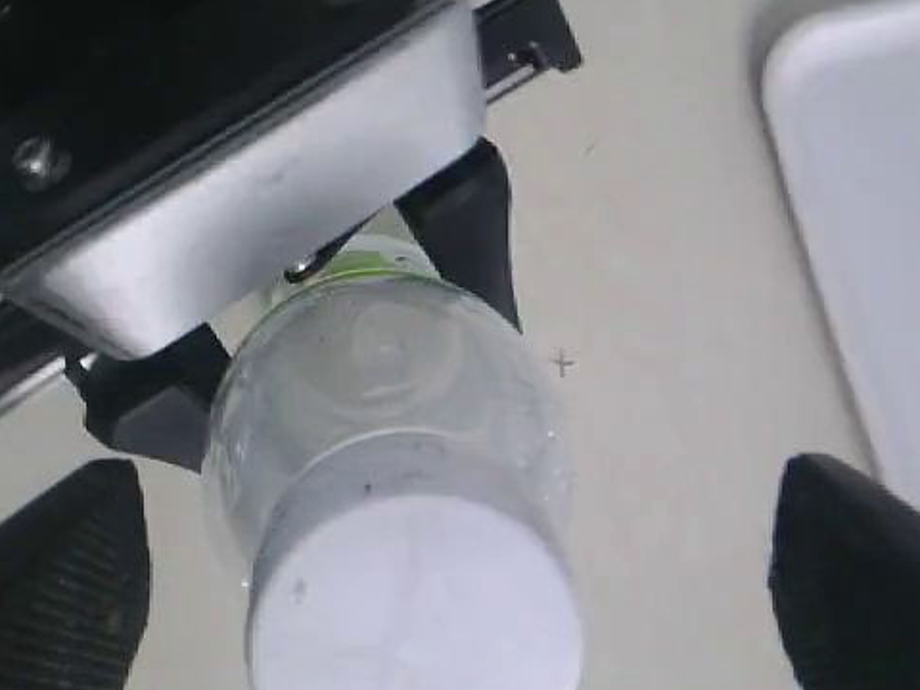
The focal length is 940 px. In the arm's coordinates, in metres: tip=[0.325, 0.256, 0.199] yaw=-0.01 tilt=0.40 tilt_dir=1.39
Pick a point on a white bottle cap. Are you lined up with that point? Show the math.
White bottle cap: pixel (414, 631)
Where the gripper would land: (466, 529)
Error right in the image ≈ -0.007 m
Error up in the image ≈ -0.010 m
Image right, in the arm's axes = (cos(yaw), sin(yaw)) = (cos(-0.01), sin(-0.01)) = (1.000, -0.010)
Image up, in the arm's axes = (-sin(yaw), cos(yaw)) = (0.010, 1.000)
Move = error right * image right + error up * image up = -0.007 * (1.000, -0.010) + (-0.010) * (0.010, 1.000) = (-0.007, -0.010) m
Target = tip + move = (0.325, 0.256) + (-0.007, -0.010) = (0.318, 0.246) m
Length of the move = sqrt((-0.007)^2 + (-0.010)^2) = 0.012 m
Lined up (within 0.02 m)? 0.012 < 0.02, so yes
